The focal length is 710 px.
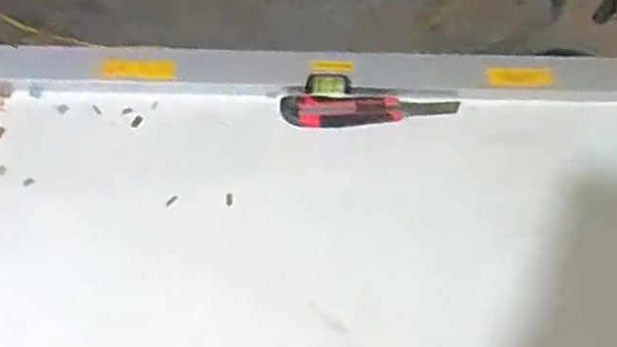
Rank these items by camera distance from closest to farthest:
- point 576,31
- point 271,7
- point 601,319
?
point 601,319 < point 576,31 < point 271,7

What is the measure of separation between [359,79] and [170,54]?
0.235 meters

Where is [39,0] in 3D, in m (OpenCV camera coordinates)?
(-0.829, -0.529, 2.227)

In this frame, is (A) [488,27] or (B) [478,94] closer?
(B) [478,94]

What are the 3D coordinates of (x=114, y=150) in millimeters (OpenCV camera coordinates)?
(-227, -26, 833)

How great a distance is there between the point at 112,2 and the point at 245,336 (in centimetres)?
177.5

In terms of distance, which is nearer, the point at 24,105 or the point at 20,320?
the point at 20,320

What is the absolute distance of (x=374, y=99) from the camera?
85.6cm

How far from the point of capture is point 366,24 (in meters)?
2.168

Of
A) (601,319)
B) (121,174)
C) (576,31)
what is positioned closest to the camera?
(601,319)

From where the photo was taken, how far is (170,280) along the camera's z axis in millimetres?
776

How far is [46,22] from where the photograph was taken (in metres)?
2.275

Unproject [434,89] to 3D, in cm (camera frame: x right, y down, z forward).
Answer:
(15.0, -10.0, 86.7)

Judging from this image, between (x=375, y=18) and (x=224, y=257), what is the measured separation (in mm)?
1507

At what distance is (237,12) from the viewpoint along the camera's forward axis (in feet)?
7.604

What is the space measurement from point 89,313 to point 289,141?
11.61 inches

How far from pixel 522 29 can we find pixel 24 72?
4.777 feet

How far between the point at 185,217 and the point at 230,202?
0.175ft

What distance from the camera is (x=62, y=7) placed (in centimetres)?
226.7

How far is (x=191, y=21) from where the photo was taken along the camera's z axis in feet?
7.629

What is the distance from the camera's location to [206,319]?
2.499ft
